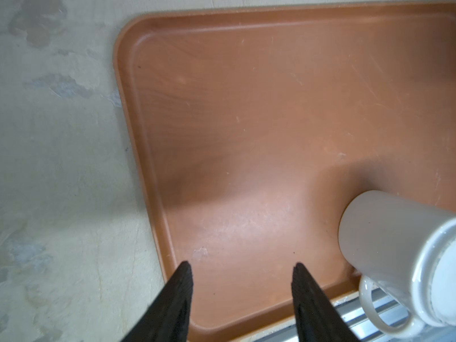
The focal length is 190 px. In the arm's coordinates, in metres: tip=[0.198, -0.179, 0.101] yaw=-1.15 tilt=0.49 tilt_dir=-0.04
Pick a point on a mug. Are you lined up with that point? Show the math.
Mug: at (414, 251)
Spot straight below the gripper: (224, 220)
Offset right in the image ≈ 0.134 m
Offset up in the image ≈ -0.012 m
Image right, in the arm's axes = (cos(yaw), sin(yaw)) = (cos(-1.15), sin(-1.15)) = (0.408, -0.913)
Image up, in the arm's axes = (-sin(yaw), cos(yaw)) = (0.913, 0.408)
Move = offset right × image right + offset up × image up = 0.134 × (0.408, -0.913) + (-0.012) × (0.913, 0.408) = (0.044, -0.127) m
Goal = tip + move = (0.198, -0.179) + (0.044, -0.127) = (0.242, -0.306) m
Distance to move = √(0.044² + (-0.127)²) = 0.134 m
Lined up (within 0.02 m)? 0.134 ≥ 0.02, so no
